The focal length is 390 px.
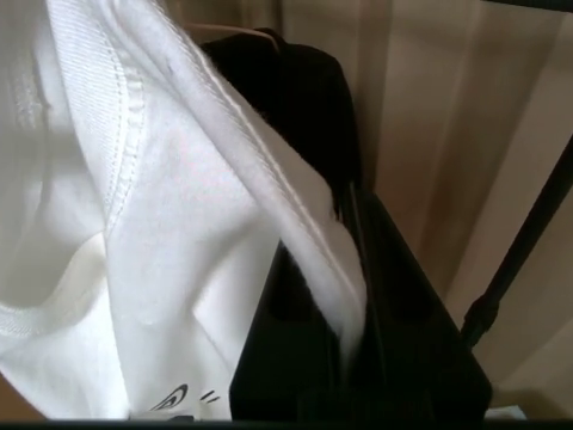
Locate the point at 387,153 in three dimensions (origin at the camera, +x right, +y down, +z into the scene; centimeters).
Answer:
(18.1, -11.0, 68.0)

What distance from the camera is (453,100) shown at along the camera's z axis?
55.8cm

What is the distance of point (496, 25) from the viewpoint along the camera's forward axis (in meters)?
0.46

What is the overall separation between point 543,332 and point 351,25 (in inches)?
29.70

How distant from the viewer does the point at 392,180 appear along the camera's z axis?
72.6cm

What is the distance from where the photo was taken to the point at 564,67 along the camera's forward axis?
0.45 meters

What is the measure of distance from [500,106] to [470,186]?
6.27 inches

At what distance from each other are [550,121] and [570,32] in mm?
117

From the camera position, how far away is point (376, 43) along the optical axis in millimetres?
550

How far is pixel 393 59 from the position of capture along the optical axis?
1.820 ft

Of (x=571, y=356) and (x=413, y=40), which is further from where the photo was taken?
(x=571, y=356)

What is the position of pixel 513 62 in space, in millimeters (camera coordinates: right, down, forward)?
(295, -198, 478)

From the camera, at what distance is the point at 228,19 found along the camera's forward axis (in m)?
0.63

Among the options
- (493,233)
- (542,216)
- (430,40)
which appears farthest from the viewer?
(493,233)

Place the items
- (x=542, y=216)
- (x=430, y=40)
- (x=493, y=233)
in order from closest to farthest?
(x=542, y=216), (x=430, y=40), (x=493, y=233)

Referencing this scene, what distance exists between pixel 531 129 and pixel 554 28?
0.14m

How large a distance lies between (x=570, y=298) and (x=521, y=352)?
248mm

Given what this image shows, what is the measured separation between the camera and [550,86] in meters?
0.47

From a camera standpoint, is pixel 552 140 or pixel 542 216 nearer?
pixel 542 216

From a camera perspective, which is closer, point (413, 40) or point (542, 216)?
point (542, 216)

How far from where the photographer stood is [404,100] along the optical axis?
1.945 feet

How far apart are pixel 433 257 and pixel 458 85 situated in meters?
0.40

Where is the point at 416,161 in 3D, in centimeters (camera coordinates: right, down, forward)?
(23.1, -9.5, 67.2)
